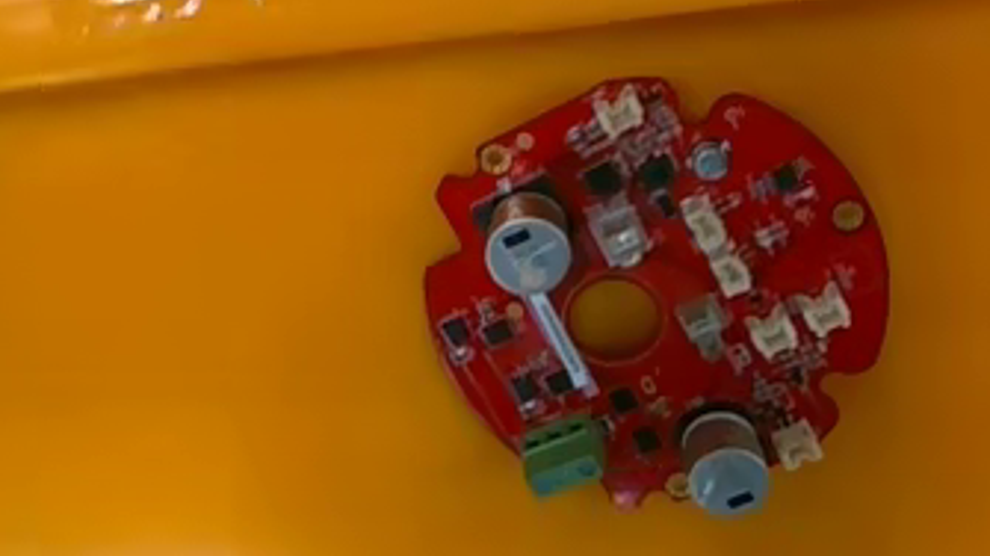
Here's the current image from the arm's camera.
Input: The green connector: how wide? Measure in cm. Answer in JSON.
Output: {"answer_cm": 1.8}
